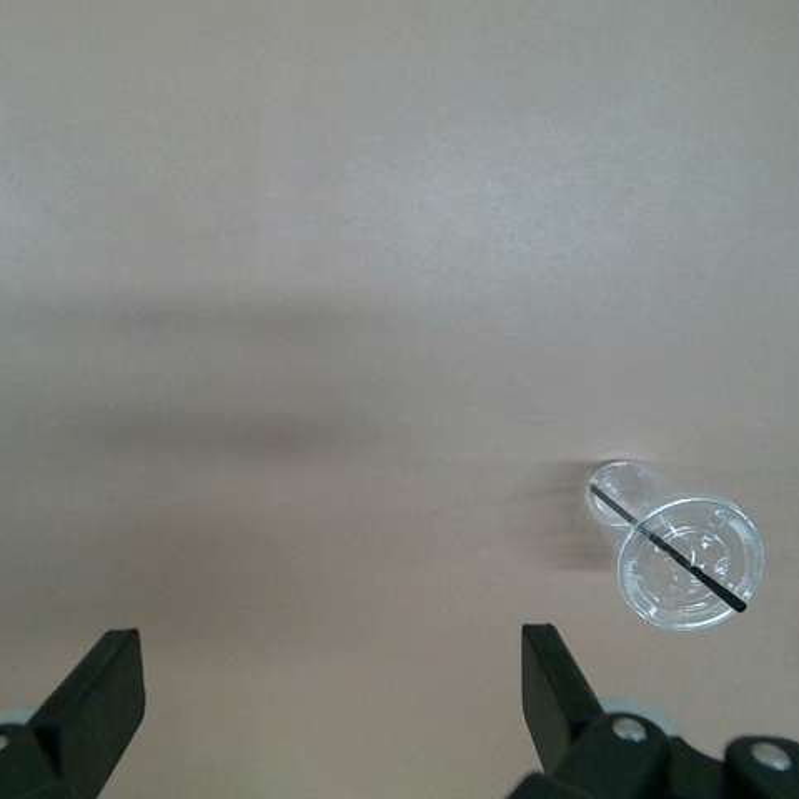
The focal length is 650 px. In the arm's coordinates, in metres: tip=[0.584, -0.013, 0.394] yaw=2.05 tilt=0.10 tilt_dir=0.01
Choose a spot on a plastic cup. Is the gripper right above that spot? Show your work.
Plastic cup: at (688, 548)
Going straight down, the gripper lands at: (379, 375)
Offset right in the image ~ 0.212 m
Offset up in the image ~ -0.098 m
Image right, in the arm's axes = (cos(yaw), sin(yaw)) = (cos(2.05), sin(2.05)) = (-0.461, 0.887)
Image up, in the arm's axes = (-sin(yaw), cos(yaw)) = (-0.887, -0.461)
Move = offset right * image right + offset up * image up = 0.212 * (-0.461, 0.887) + (-0.098) * (-0.887, -0.461) = (-0.011, 0.233) m
Target = tip + move = (0.584, -0.013) + (-0.011, 0.233) = (0.573, 0.220) m
Length of the move = sqrt((-0.011)**2 + 0.233**2) = 0.233 m
Lined up (within 0.02 m)? 0.233 >= 0.02, so no
